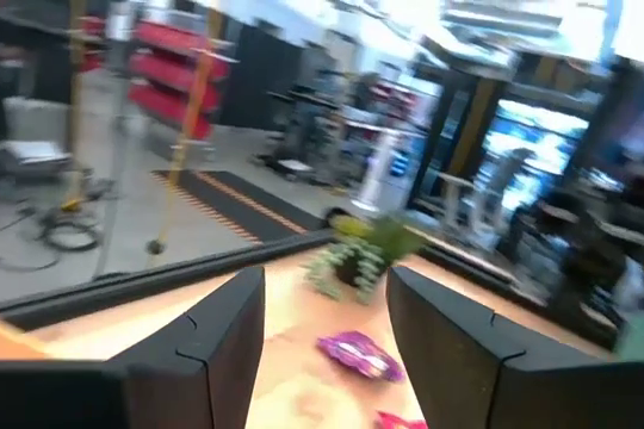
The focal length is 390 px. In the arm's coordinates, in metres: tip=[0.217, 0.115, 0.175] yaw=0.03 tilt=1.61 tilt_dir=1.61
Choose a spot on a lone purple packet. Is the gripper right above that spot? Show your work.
Lone purple packet: pixel (360, 355)
Spot straight below the gripper: below the image
Gap right in the image: about 0.102 m
Gap up in the image: about 0.213 m
Image right, in the arm's axes = (cos(yaw), sin(yaw)) = (cos(0.03), sin(0.03)) = (1.000, 0.030)
Image up, in the arm's axes = (-sin(yaw), cos(yaw)) = (-0.030, 1.000)
Move = gap right * image right + gap up * image up = 0.102 * (1.000, 0.030) + 0.213 * (-0.030, 1.000) = (0.096, 0.216) m
Target = tip + move = (0.217, 0.115) + (0.096, 0.216) = (0.313, 0.331) m
Length of the move = sqrt(0.096^2 + 0.216^2) = 0.236 m
Lined up (within 0.02 m)? 0.236 >= 0.02, so no
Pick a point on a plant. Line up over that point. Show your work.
Plant: pixel (370, 248)
Spot straight below the gripper: below the image
Gap right in the image: about 0.124 m
Gap up in the image: about 0.375 m
Image right, in the arm's axes = (cos(yaw), sin(yaw)) = (cos(0.03), sin(0.03)) = (1.000, 0.030)
Image up, in the arm's axes = (-sin(yaw), cos(yaw)) = (-0.030, 1.000)
Move = gap right * image right + gap up * image up = 0.124 * (1.000, 0.030) + 0.375 * (-0.030, 1.000) = (0.113, 0.379) m
Target = tip + move = (0.217, 0.115) + (0.113, 0.379) = (0.330, 0.494) m
Length of the move = sqrt(0.113^2 + 0.379^2) = 0.395 m
Lined up before the move (within 0.02 m)? 0.395 >= 0.02, so no
